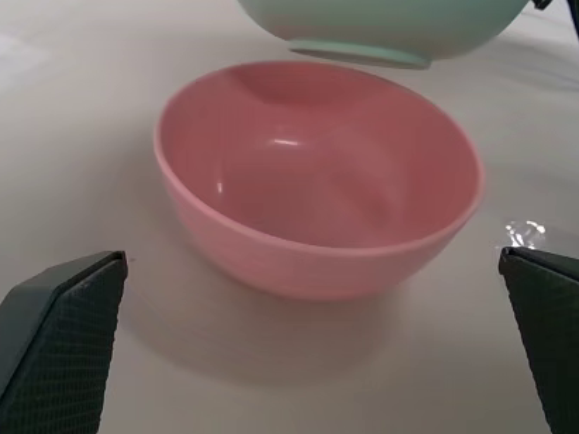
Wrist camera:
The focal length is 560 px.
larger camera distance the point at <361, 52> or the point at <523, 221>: point at <523, 221>
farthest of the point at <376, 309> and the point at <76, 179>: point at <76, 179>
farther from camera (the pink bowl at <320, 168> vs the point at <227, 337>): pink bowl at <320, 168>
